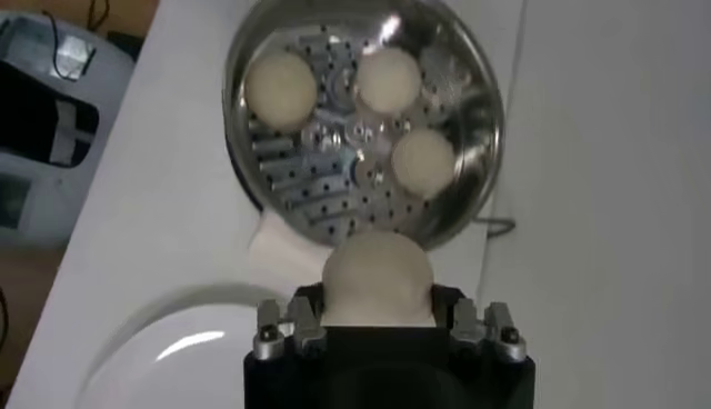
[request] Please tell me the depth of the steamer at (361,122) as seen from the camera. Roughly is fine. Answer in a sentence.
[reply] It's roughly 431 millimetres from the lens.
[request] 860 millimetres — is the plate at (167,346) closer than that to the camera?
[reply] yes
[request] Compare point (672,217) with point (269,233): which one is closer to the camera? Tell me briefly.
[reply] Point (269,233).
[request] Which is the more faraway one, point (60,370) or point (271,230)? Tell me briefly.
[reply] Point (60,370), by depth.
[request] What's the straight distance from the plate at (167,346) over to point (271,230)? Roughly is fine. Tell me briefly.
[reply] Close to 251 millimetres.
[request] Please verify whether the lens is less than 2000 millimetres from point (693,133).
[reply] yes
